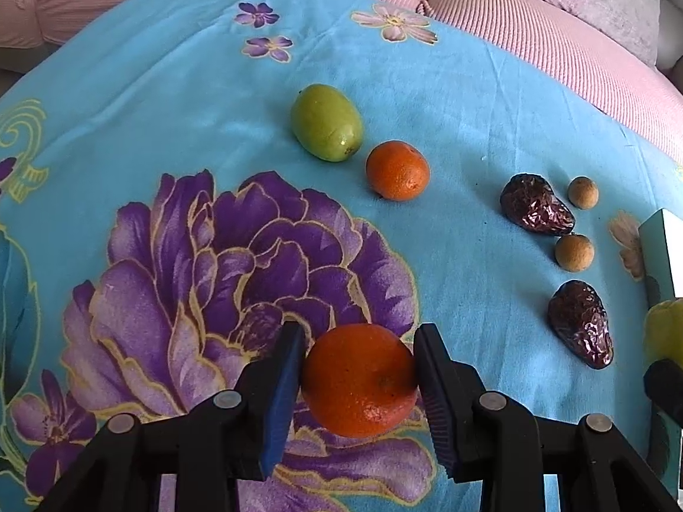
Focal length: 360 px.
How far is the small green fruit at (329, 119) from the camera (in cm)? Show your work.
True size ~ 3.7 cm
Opposite edges: (303, 146), (349, 100)
Size in the image = sqrt((349 - 303)**2 + (146 - 100)**2) = 65 px
Distance from the camera = focal length * true size / size in the image = 360 * 3.7 / 65 = 20.5 cm
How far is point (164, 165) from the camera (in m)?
0.174
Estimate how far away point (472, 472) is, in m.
0.062
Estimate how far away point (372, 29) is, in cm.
29.7
